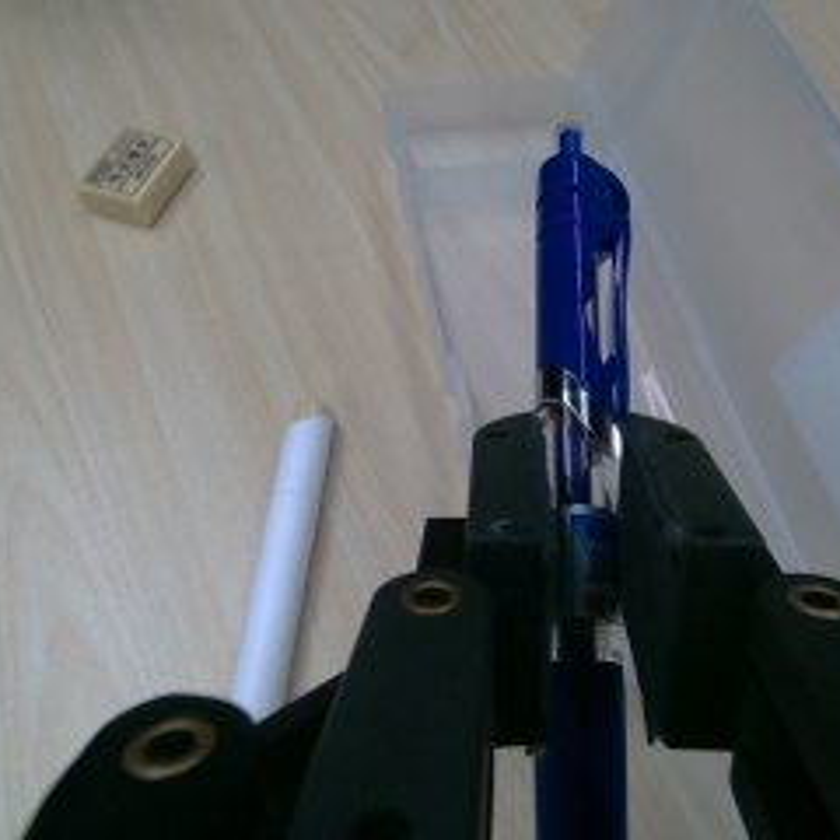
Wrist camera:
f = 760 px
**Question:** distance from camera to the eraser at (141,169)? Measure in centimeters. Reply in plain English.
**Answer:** In camera coordinates, the eraser at (141,169) has a depth of 24.8 centimeters.

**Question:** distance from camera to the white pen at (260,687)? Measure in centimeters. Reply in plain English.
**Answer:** In camera coordinates, the white pen at (260,687) has a depth of 17.6 centimeters.

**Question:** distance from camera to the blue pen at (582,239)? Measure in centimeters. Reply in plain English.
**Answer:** In camera coordinates, the blue pen at (582,239) has a depth of 10.4 centimeters.

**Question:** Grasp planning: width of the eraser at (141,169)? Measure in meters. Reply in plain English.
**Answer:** A gripper closing on the eraser at (141,169) needs an opening of about 0.025 meters.

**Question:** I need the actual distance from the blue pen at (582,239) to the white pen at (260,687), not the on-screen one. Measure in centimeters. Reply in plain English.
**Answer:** Taking depth into account, the blue pen at (582,239) and the white pen at (260,687) are 13.1 centimeters apart.

